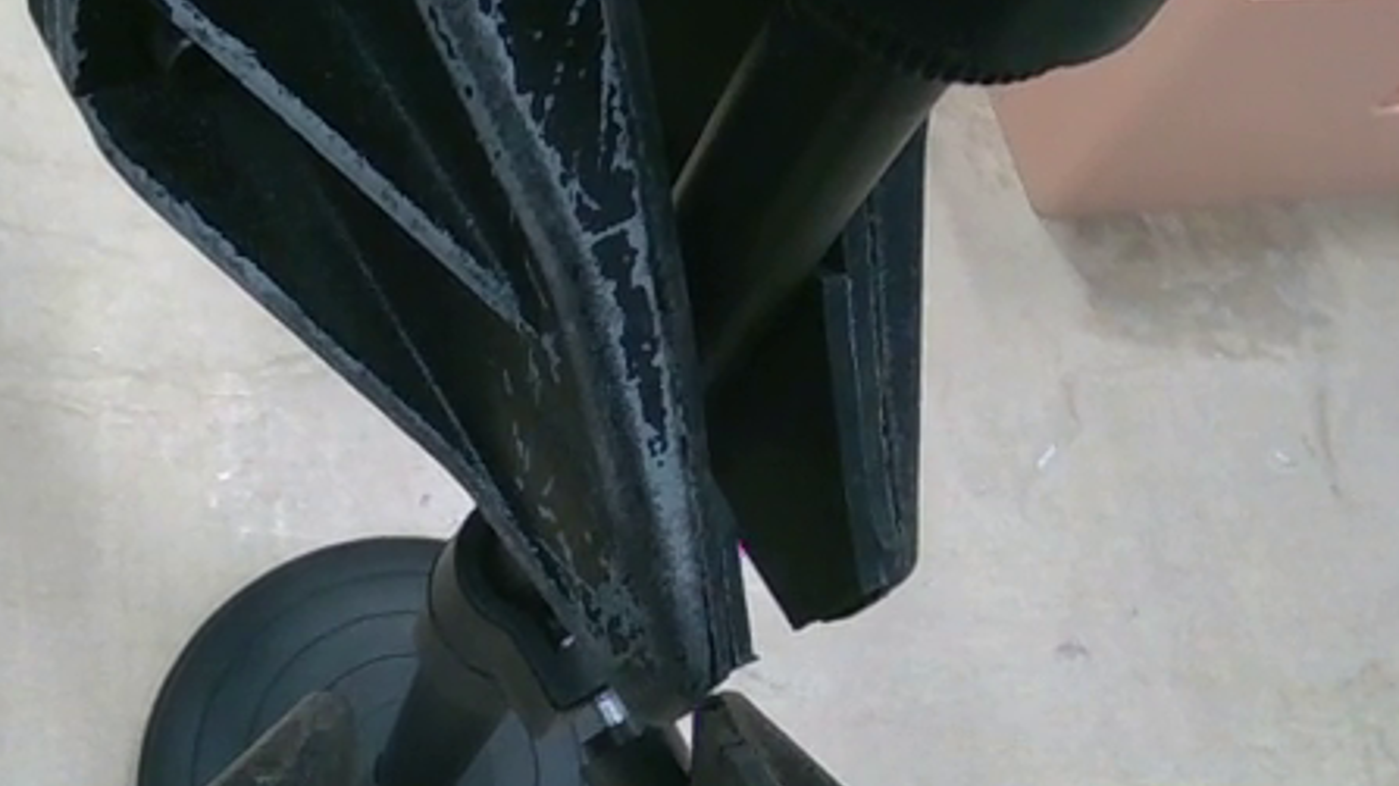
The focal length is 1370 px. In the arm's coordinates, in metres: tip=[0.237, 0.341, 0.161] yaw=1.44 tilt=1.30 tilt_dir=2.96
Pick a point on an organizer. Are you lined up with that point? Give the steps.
Organizer: pixel (1375, 73)
Spot straight below the gripper: (524, 718)
Gap right in the image ≈ 0.240 m
Gap up in the image ≈ 0.213 m
Image right, in the arm's axes = (cos(yaw), sin(yaw)) = (cos(1.44), sin(1.44)) = (0.130, 0.991)
Image up, in the arm's axes = (-sin(yaw), cos(yaw)) = (-0.991, 0.130)
Move = gap right × image right + gap up × image up = 0.240 × (0.130, 0.991) + 0.213 × (-0.991, 0.130) = (-0.180, 0.266) m
New position = tip + move = (0.237, 0.341) + (-0.180, 0.266) = (0.057, 0.607) m
Length of the move = √((-0.180)² + 0.266²) = 0.321 m
Lined up (within 0.02 m)? 0.321 ≥ 0.02, so no
